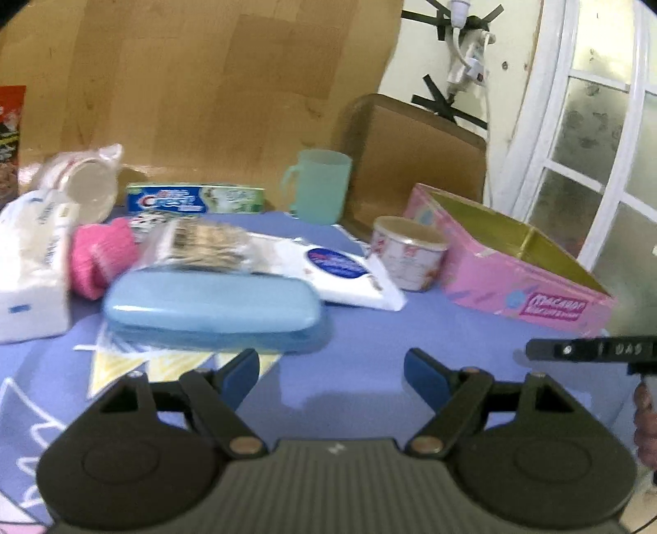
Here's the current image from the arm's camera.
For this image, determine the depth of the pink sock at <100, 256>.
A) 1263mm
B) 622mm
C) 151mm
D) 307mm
C

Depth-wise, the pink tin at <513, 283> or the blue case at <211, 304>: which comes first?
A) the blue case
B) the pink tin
A

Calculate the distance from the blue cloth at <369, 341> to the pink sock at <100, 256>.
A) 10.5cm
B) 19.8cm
B

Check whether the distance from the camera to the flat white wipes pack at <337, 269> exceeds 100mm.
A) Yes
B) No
A

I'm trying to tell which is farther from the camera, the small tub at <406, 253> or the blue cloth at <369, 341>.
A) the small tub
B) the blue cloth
A

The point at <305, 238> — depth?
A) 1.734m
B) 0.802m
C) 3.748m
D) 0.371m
D

